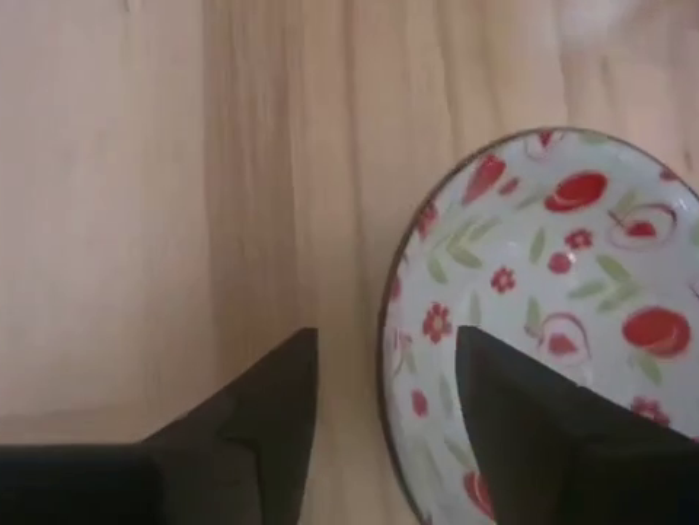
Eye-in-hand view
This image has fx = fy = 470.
Tell me which of pixel column 548, row 499 and the red-flowered bowl at pixel column 581, row 305 is more distant from the lens. Answer: the red-flowered bowl at pixel column 581, row 305
Which lies at a shorter distance from the camera: pixel column 651, row 468 or pixel column 168, row 45? Answer: pixel column 651, row 468
checking depth order, pixel column 456, row 188 or pixel column 140, row 296 nearer the camera? Answer: pixel column 456, row 188
depth from camera for pixel column 118, row 285 Answer: approx. 139 mm
